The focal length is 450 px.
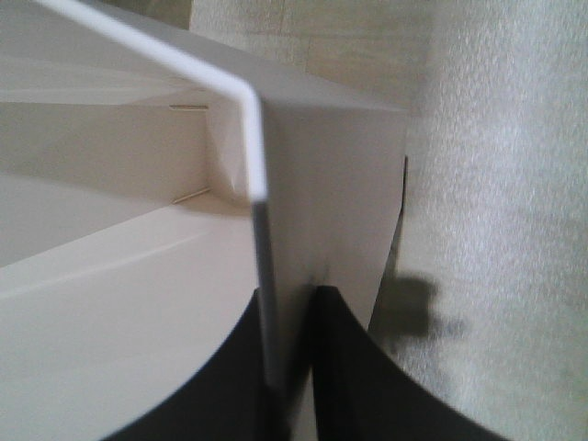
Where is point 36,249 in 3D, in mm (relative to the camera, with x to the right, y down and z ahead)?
(-218, 36, 380)

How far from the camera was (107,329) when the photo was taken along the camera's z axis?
0.295 meters

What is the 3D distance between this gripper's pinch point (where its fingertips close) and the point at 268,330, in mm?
32

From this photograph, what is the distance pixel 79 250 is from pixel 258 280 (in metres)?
0.363

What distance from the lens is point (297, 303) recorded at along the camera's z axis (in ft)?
0.339

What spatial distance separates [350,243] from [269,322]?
72 millimetres

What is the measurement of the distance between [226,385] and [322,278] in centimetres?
5.7

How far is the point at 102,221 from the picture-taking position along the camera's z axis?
0.433m

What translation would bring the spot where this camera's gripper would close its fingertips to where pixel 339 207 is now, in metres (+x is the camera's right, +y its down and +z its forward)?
(0.012, -0.030, 0.011)

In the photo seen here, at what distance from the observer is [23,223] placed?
366 mm

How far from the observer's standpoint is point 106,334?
0.290 metres

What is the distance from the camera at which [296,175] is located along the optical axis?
0.291 ft

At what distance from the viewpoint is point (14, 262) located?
0.369m

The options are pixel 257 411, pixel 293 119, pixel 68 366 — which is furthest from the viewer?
pixel 68 366

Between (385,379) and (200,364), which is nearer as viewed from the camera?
(385,379)

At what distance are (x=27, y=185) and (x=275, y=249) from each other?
0.352m

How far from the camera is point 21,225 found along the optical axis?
14.39 inches

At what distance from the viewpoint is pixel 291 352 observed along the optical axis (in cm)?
9.4

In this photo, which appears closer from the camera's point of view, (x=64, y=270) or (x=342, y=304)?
(x=342, y=304)

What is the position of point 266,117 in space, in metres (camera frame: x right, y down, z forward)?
(-0.005, -0.014, 0.073)

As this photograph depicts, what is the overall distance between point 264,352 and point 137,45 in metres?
0.060

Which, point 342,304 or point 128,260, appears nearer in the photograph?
point 342,304

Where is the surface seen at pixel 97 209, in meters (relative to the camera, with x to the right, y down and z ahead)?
(-0.185, 0.004, 0.422)

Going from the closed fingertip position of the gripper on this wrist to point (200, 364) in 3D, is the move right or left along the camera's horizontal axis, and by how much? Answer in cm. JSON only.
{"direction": "left", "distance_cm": 6.4}

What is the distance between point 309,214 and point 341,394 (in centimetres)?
4.1

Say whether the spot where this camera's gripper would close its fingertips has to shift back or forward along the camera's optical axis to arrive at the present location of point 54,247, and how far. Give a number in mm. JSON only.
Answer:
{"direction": "forward", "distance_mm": 273}

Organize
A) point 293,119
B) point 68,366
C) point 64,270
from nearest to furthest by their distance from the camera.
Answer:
point 293,119
point 68,366
point 64,270
